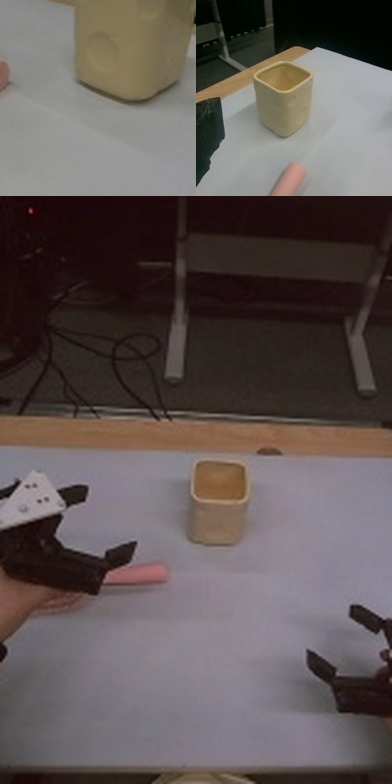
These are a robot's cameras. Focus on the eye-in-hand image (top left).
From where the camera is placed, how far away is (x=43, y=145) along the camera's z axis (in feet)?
0.873

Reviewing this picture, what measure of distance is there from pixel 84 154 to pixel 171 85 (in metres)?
0.131

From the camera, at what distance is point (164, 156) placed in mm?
263

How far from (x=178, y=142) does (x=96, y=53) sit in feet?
0.324

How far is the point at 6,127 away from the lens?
28.6 cm

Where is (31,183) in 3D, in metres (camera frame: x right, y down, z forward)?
(-0.042, 0.055, 0.231)

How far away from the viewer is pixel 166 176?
244mm

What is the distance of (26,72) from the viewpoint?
372 millimetres

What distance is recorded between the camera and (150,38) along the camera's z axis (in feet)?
0.953

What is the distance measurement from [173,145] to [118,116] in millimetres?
53

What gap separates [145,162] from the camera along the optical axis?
0.256 metres

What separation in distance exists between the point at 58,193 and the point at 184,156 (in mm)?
95

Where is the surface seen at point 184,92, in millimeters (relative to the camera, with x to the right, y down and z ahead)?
(76, -4, 346)

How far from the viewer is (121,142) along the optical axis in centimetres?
27.5

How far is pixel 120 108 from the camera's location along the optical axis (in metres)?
0.317

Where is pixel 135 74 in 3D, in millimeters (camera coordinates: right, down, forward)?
(29, -18, 305)

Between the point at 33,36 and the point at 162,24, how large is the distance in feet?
0.691
